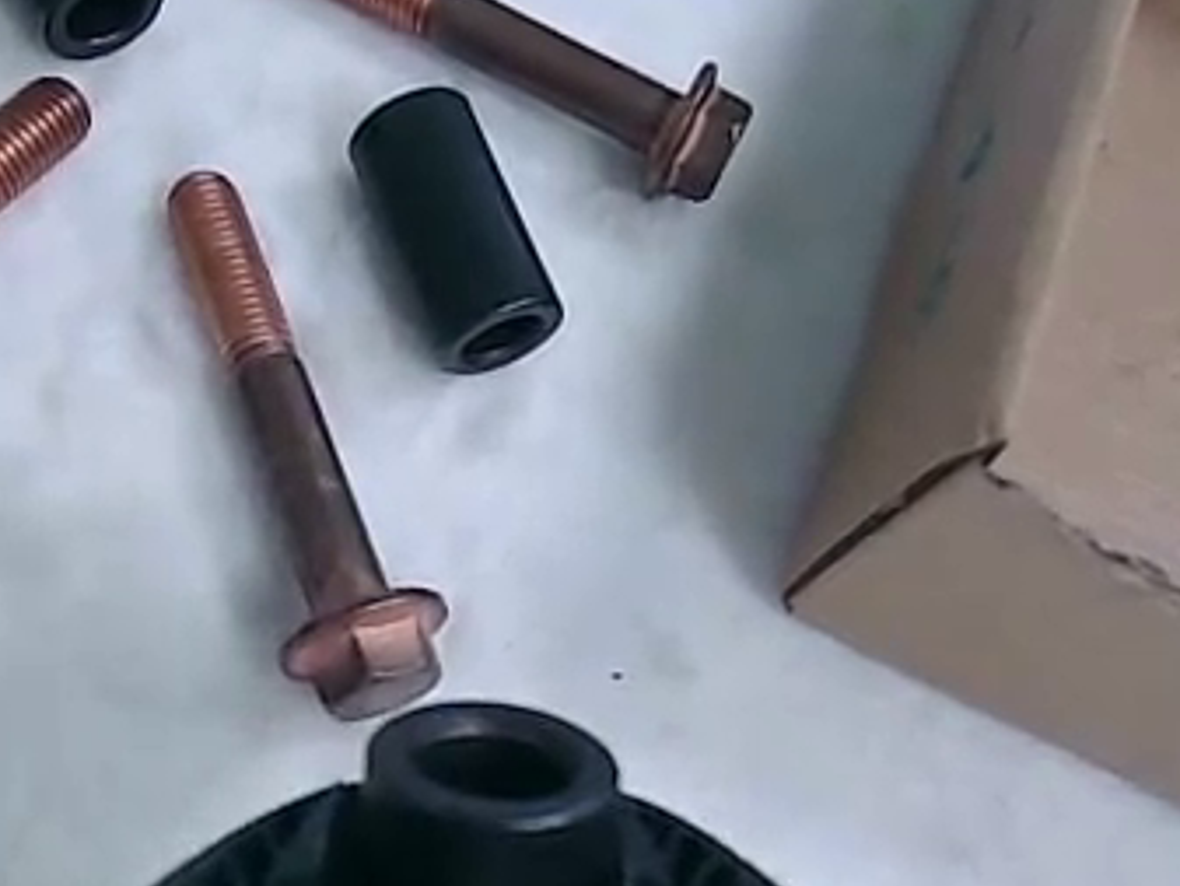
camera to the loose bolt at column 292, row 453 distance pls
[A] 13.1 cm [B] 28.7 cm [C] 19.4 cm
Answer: [C]
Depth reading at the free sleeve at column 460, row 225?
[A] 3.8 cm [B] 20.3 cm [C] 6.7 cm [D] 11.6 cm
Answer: [B]
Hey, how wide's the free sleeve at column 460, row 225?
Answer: 1.7 cm
